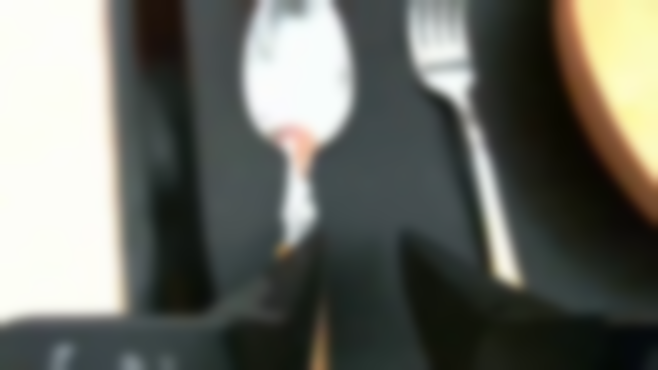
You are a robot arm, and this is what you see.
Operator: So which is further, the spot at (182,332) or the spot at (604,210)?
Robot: The spot at (604,210).
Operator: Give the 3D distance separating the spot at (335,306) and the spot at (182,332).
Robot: 91 mm.
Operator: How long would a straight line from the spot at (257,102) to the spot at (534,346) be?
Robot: 118 mm.
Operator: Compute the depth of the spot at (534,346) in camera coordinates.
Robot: 44 mm.
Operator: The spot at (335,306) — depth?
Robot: 120 mm.
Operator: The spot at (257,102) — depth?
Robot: 132 mm.
